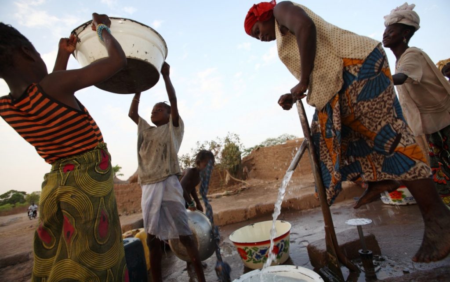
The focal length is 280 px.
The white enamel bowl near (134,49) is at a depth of 152.1 cm.
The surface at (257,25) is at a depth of 153.8 cm.
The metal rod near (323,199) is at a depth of 154.6 cm.
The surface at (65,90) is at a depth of 109.1 cm.
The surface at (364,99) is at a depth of 130.7 cm.
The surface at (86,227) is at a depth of 107.5 cm.
